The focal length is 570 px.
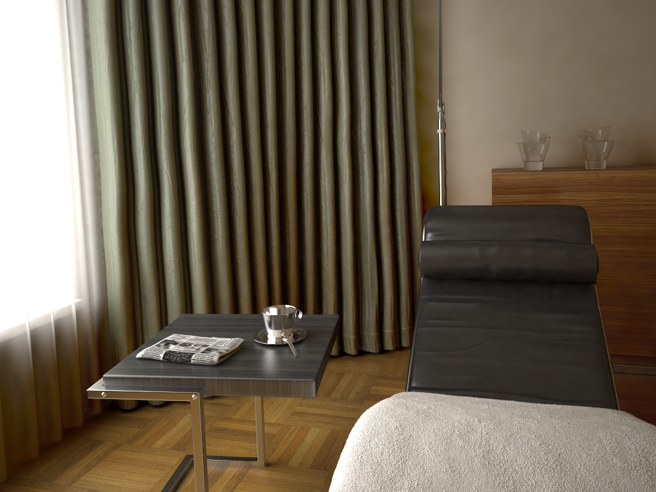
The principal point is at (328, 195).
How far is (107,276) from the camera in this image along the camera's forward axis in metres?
2.27

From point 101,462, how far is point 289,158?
4.58ft

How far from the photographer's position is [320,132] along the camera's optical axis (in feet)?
8.78

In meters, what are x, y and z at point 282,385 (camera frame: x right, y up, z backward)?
(-0.11, -0.44, -1.30)

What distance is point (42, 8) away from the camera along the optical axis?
77.7 inches

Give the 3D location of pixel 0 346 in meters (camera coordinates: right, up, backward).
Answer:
(-1.06, -0.49, -1.83)

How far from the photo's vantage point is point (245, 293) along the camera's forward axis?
2.45m

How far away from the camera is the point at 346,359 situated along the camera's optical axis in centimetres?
277

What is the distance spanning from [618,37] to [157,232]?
7.73ft

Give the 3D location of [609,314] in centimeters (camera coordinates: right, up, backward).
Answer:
(124, -53, -249)

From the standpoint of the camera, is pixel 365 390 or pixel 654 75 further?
pixel 654 75

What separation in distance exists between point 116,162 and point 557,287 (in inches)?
65.5

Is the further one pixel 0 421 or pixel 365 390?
pixel 365 390

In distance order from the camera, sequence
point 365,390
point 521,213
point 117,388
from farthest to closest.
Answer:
point 365,390 → point 521,213 → point 117,388

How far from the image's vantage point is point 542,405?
132cm

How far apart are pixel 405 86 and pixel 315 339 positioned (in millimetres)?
1654

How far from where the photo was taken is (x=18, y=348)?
73.2 inches

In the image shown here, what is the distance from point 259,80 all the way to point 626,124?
1806mm

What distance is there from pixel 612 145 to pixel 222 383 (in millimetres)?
2054

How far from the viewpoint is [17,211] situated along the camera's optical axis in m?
1.83

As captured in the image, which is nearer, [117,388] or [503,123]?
[117,388]

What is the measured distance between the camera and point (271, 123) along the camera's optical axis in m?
2.50

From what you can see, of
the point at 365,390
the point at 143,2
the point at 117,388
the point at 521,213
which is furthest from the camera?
the point at 365,390
